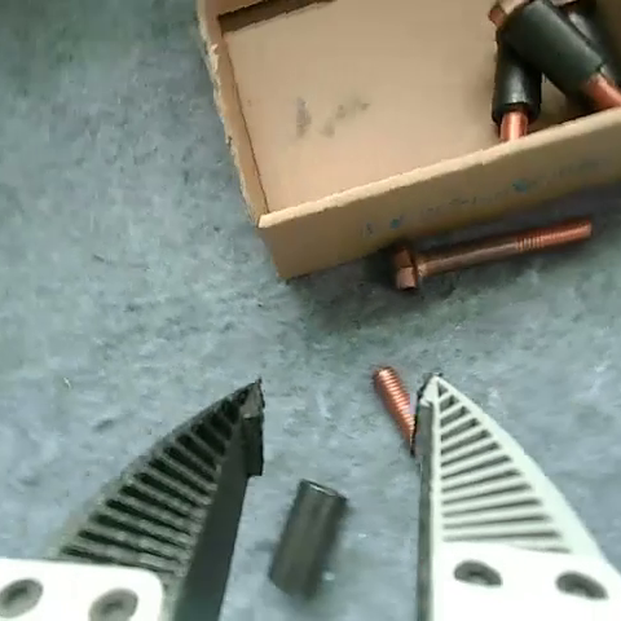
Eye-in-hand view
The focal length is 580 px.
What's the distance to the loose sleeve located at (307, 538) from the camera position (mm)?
189 mm.
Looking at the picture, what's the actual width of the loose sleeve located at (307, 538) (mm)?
17 mm.
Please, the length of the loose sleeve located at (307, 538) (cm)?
3 cm.
